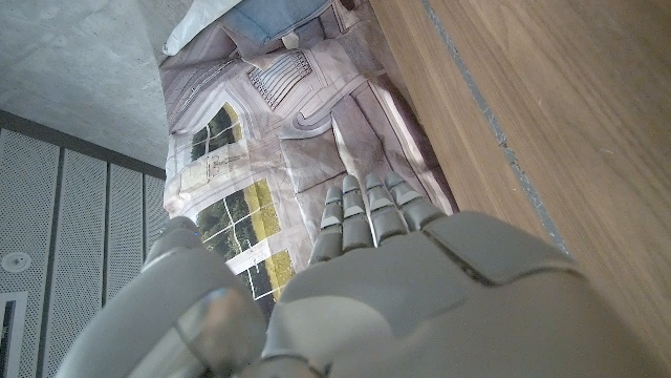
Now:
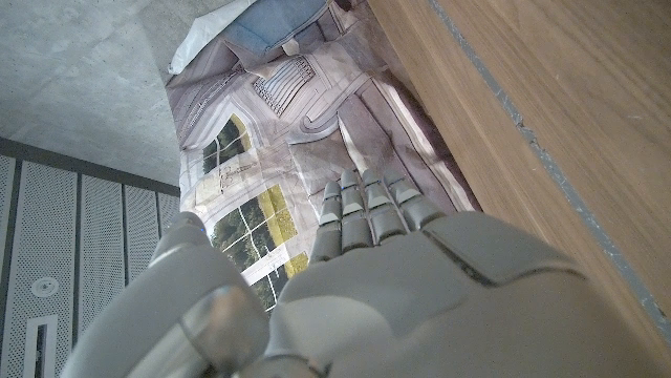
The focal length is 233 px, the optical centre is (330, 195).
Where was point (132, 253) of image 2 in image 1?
[113, 234]
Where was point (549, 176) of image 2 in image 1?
[527, 199]
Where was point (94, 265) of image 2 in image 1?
[72, 243]
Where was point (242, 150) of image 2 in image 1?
[232, 140]
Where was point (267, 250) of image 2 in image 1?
[249, 244]
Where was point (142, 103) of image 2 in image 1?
[133, 81]
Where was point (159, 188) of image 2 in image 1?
[147, 170]
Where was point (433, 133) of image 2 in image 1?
[424, 143]
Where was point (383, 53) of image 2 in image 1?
[381, 56]
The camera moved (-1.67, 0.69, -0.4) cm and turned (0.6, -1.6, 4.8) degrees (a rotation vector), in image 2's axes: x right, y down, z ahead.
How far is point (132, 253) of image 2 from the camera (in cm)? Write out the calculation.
In image 1: (113, 234)
Lens distortion: small
Without the rotation = (113, 234) rotated by (-0.6, 1.6, -4.8) degrees = (128, 253)
Disparity in x = 128 - 132 = -4 px, too small to triangulate
Depth ≈ 129.2 cm
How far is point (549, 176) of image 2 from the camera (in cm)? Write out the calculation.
In image 1: (527, 199)
Lens distortion: small
Without the rotation = (527, 199) rotated by (-0.6, 1.6, -4.8) degrees = (538, 184)
Disparity in x = 538 - 549 = -11 px
Pixels from centre = 538 - 330 = 208 px
Depth = (focal length × move right - pixels from centre × move ahead) / disparity = (233 × (-1.67) - 208 × (-0.4)) / (-11) = (-389.11 - (-83.2)) / (-11) = -305.91 / (-11) = 27.8 cm
